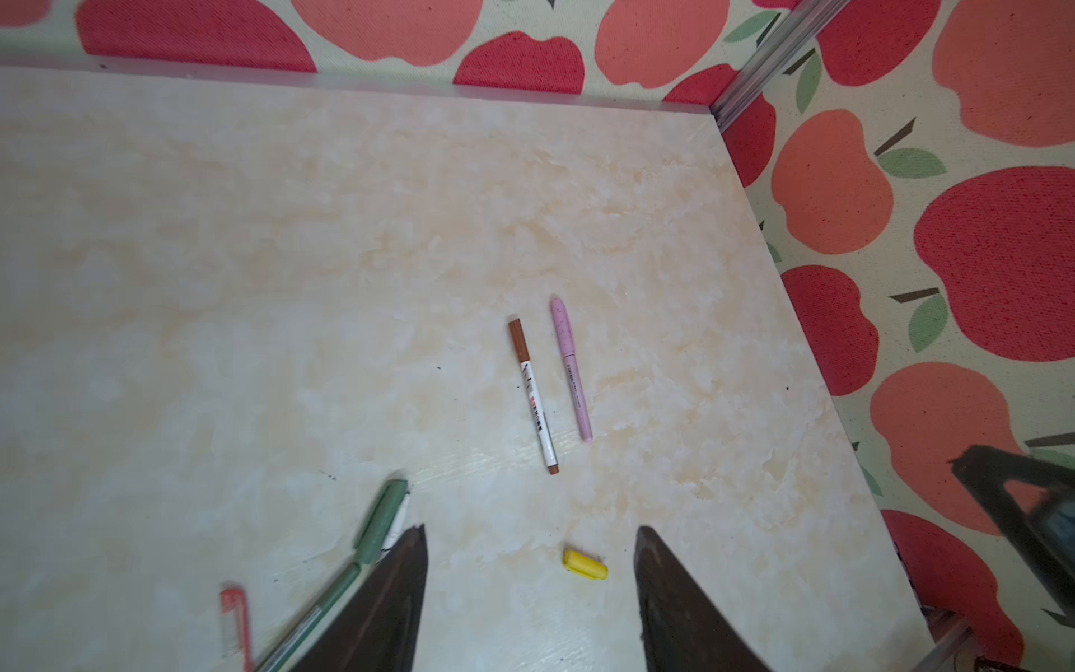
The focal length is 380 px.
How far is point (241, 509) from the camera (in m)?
0.269
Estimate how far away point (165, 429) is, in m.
0.269
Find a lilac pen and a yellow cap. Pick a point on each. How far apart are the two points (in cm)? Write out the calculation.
Lilac pen: pixel (571, 369), depth ≈ 37.6 cm
Yellow cap: pixel (584, 564), depth ≈ 32.4 cm
Offset in the image plane ≈ 15.2 cm
Depth offset = 37.6 − 32.4 = 5.2 cm
Total distance = √(offset in the image plane² + depth offset²) = √(15.2² + 5.2²) = 16.1 cm
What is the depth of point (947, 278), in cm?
43.1
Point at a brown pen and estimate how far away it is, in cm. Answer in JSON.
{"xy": [533, 396], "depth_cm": 35.7}
